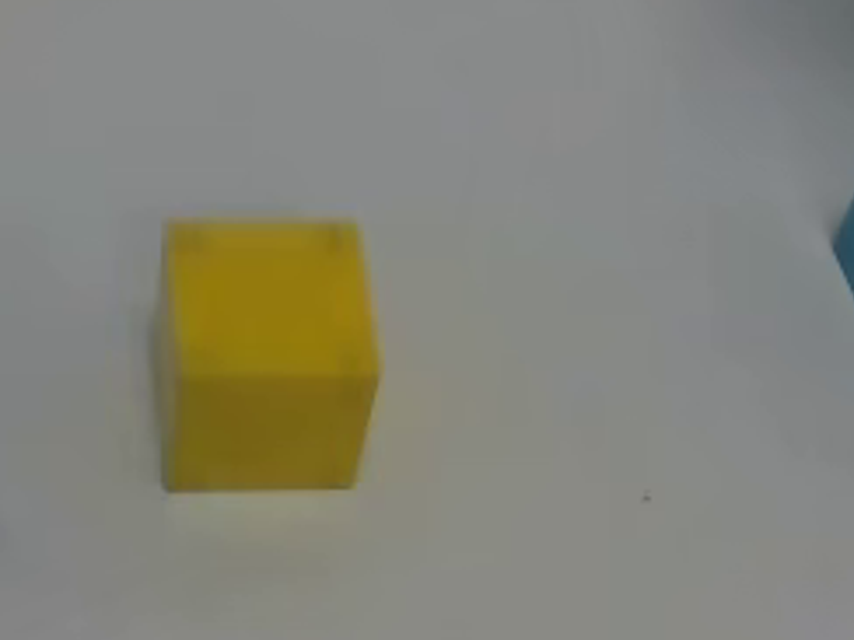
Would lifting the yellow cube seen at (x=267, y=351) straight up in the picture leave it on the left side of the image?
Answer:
yes
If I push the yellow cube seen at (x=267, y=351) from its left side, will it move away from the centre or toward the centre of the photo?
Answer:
toward the centre
